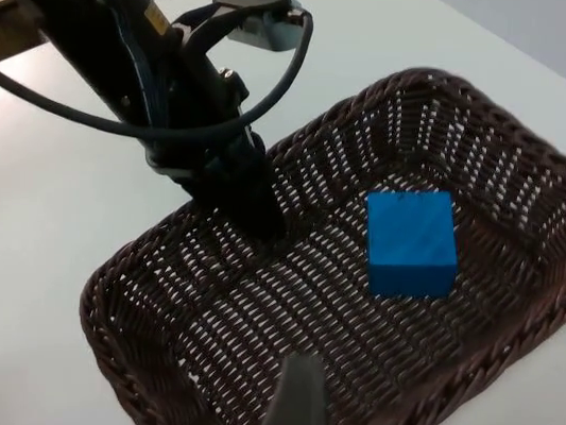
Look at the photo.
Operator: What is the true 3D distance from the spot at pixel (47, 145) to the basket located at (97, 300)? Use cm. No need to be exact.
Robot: Around 31 cm
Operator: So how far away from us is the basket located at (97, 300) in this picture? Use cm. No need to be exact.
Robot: Around 45 cm
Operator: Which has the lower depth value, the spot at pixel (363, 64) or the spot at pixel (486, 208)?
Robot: The spot at pixel (486, 208)
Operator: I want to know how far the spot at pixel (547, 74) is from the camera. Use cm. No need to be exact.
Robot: Around 77 cm
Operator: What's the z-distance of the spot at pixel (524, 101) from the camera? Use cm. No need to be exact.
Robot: Around 74 cm
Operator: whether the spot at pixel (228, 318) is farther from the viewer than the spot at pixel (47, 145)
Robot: Nope
